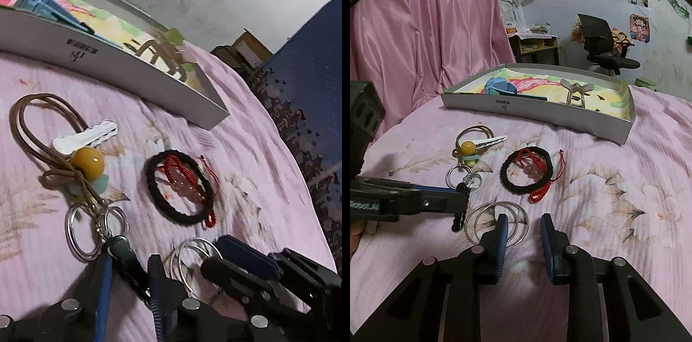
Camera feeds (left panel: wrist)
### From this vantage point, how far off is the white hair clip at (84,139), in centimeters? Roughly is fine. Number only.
12

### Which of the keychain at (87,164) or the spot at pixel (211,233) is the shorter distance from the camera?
keychain at (87,164)

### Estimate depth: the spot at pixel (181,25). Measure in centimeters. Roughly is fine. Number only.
201

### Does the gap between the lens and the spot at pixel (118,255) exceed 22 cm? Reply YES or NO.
NO

